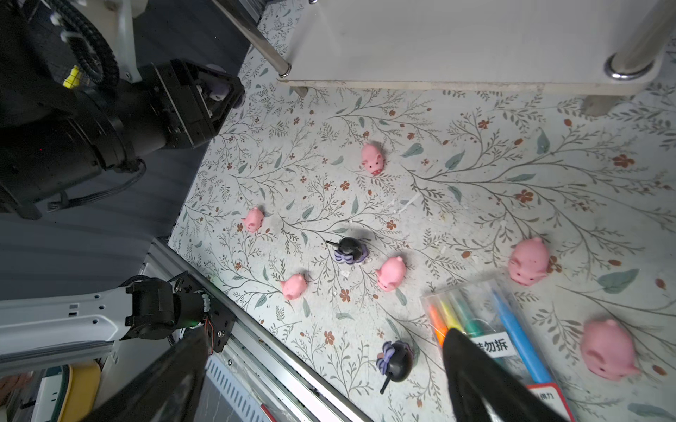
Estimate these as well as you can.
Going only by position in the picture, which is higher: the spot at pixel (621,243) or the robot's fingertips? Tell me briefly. The spot at pixel (621,243) is higher in the picture.
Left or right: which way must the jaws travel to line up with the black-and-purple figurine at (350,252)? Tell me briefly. From what I can see, right.
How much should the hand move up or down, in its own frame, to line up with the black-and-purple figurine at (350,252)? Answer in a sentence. You'd move 11.7 cm down.
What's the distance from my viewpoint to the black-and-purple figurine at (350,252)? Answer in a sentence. It's about 33.1 cm away.
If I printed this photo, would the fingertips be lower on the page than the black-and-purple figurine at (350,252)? Yes.
